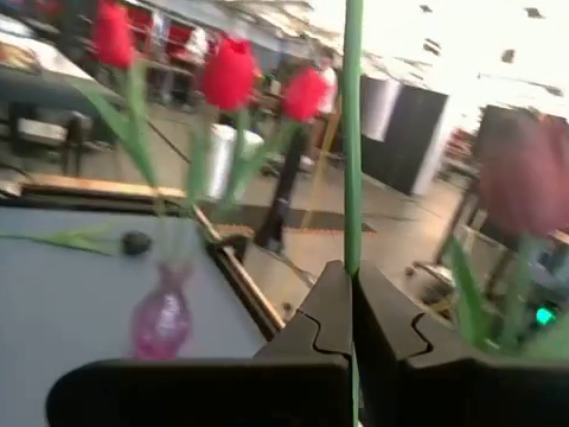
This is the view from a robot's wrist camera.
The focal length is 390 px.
Prompt: depth from camera for the spot at pixel (436, 151)
Answer in m. Just the number.
Response: 4.42

Prompt: The spot at pixel (93, 218) and the spot at pixel (180, 331): which of them is farther from the lens?
Response: spot at pixel (93, 218)

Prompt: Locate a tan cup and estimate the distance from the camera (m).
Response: No tan cup in this image.

Prompt: Length of the straight line joining the green stem at (351, 243) and the spot at pixel (554, 33)? Answer in m. Just the number.
Response: 4.26

